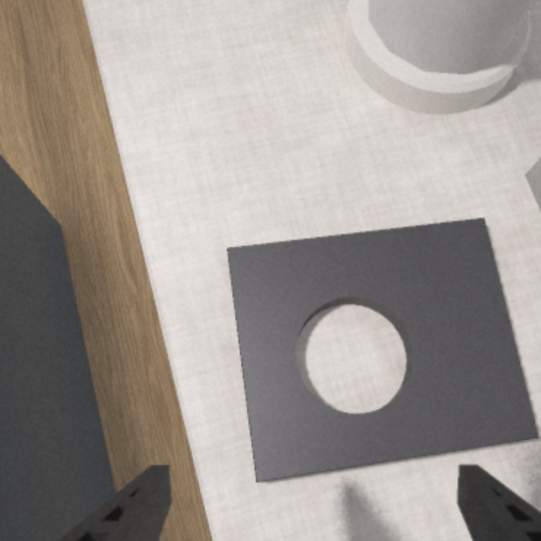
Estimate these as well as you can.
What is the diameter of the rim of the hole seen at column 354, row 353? approx. 0.049 metres
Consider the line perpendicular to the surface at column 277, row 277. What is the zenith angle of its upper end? approx. 0°
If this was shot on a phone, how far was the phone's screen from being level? approx. 19°
